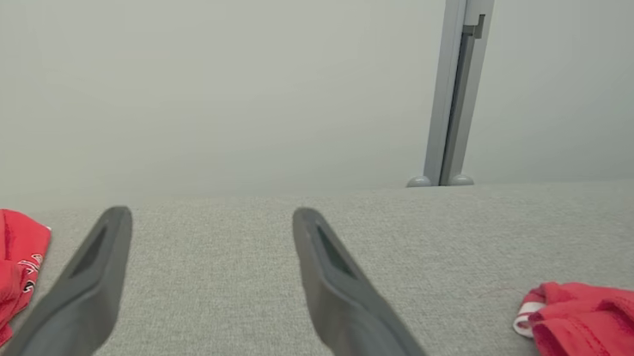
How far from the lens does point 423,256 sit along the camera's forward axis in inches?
13.42

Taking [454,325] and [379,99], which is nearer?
[454,325]

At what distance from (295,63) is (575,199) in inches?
15.99

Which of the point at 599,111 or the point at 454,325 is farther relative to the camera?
the point at 599,111

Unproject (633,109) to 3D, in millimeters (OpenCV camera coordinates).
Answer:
(497, -109, 774)

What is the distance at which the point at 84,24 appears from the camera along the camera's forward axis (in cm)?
60.3

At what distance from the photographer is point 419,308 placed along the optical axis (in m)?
0.29

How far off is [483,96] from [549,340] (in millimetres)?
557

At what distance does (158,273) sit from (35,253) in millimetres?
119

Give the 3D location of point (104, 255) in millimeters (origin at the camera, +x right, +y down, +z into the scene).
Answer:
(-43, 16, 79)

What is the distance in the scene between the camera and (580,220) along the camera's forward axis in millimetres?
405

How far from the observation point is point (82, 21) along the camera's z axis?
1.969ft

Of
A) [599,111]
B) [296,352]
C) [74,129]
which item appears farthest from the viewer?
[599,111]

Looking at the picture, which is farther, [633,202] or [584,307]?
[633,202]

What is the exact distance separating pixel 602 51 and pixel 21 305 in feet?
2.74

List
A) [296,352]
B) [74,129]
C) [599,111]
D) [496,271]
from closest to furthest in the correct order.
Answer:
[296,352]
[496,271]
[74,129]
[599,111]

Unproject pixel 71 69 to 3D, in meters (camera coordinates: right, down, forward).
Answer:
(-0.398, -0.182, 0.627)

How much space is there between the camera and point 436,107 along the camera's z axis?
2.416ft

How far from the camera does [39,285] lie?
29.5cm

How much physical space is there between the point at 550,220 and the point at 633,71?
48.7 centimetres

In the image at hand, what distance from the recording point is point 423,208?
1.399 ft

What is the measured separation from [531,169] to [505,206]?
0.42 m

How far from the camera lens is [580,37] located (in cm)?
71.4
